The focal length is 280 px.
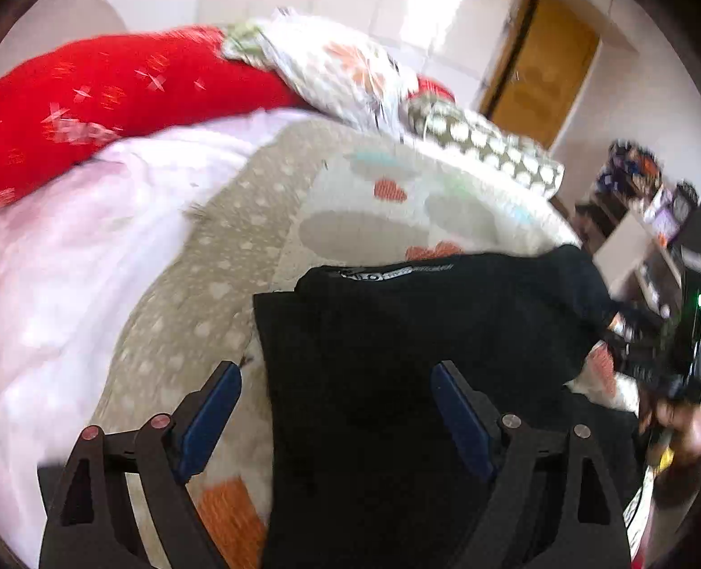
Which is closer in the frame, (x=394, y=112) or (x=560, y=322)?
(x=560, y=322)

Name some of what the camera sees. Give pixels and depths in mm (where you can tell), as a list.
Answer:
- heart-patterned quilt (206, 291): 196 mm
- white sheet (80, 246)

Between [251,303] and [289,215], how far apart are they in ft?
0.369

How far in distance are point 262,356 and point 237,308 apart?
44mm

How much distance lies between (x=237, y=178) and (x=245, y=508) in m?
0.314

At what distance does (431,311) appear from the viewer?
21.6 centimetres

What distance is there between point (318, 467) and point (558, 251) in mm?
453

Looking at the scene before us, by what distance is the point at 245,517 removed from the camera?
0.359 feet

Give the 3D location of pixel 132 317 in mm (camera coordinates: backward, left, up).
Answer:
(-161, 165, -25)

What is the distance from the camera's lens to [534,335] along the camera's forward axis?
0.232 m

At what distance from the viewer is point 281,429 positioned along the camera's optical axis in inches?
5.72

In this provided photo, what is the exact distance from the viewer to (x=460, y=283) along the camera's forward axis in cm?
25.1

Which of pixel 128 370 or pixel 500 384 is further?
pixel 500 384

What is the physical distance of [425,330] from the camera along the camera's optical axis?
20.3 cm

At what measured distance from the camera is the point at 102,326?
148mm

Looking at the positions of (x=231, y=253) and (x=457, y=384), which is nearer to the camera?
(x=457, y=384)

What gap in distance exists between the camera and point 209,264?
8.36 inches

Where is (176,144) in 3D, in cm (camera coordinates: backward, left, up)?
(-31.1, 25.3, 20.9)
